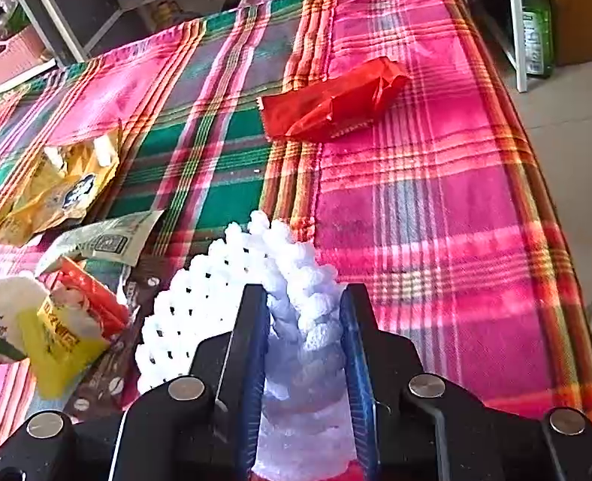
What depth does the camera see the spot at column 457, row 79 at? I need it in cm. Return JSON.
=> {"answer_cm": 26.0}
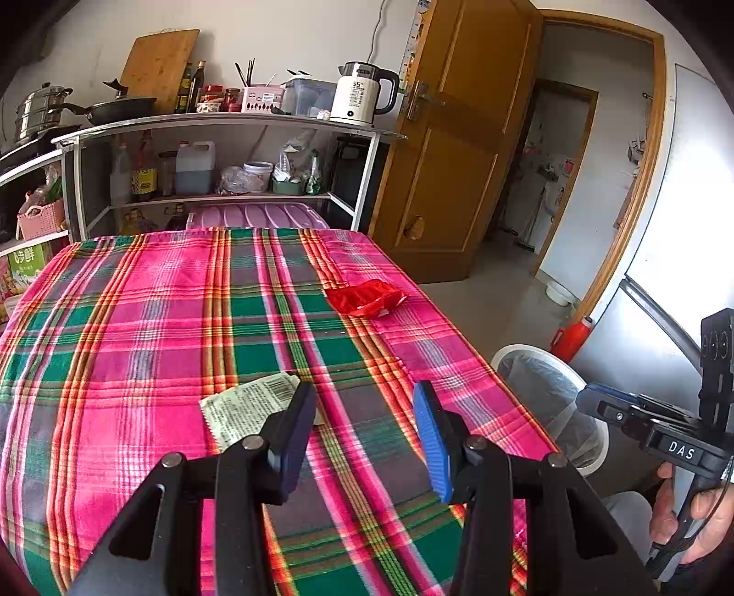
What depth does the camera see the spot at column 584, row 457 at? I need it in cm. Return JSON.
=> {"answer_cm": 28.9}
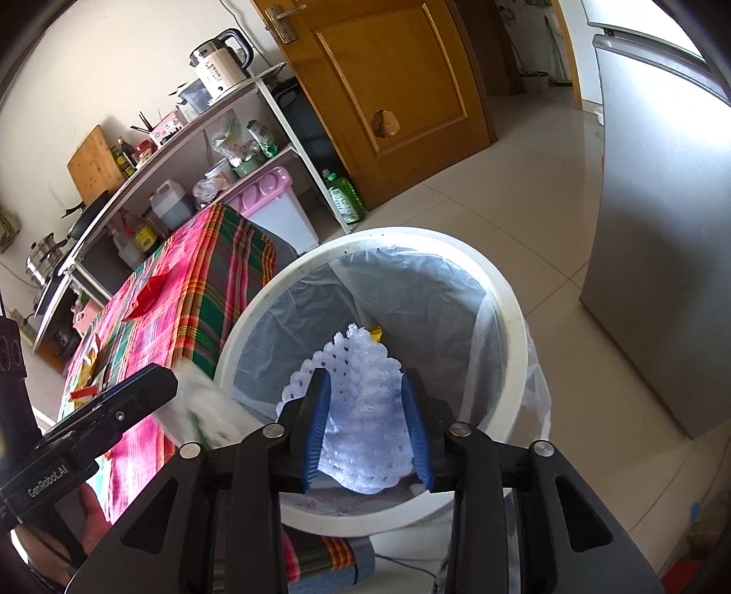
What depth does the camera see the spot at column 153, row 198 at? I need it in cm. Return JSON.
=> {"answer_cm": 94.1}
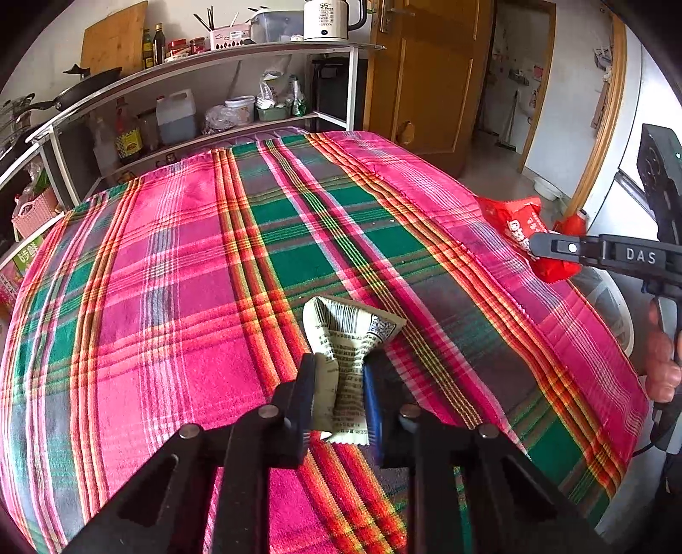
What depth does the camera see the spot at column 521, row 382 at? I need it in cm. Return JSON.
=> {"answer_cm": 12.3}
